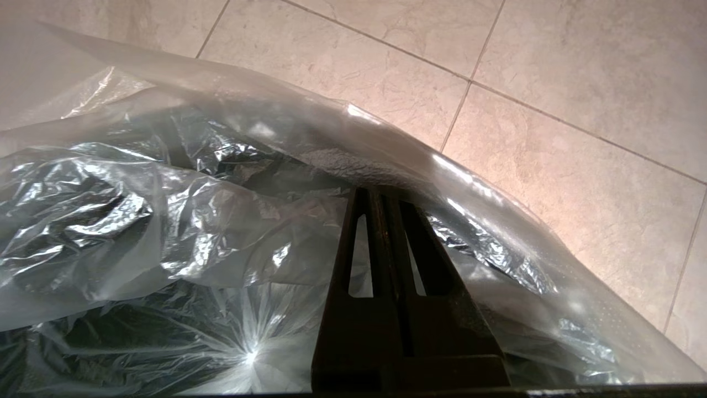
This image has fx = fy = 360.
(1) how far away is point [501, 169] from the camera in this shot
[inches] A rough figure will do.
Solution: 17 in
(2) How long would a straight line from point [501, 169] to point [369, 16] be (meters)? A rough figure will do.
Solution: 0.25 m
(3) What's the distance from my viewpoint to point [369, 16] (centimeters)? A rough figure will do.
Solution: 44 cm
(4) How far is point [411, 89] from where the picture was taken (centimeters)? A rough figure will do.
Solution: 43 cm
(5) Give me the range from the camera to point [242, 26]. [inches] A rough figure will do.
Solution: 17 in
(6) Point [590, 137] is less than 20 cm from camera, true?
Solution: nope
